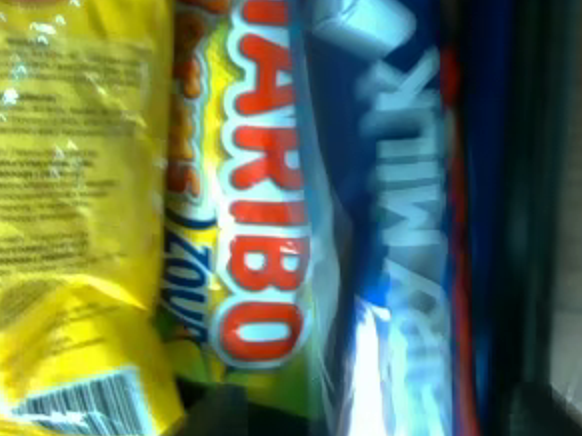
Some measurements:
(1) For this image, determine the depth of the spot at (11,189).
Solution: 5.3 in.
(2) Along the viewing direction, how far away is the spot at (187,207)?
Solution: 6.0 in.
(3) depth from camera for the spot at (261,253)
Solution: 6.0 in.
(4) Depth of the spot at (289,213) from the viewer?
Solution: 5.9 in.
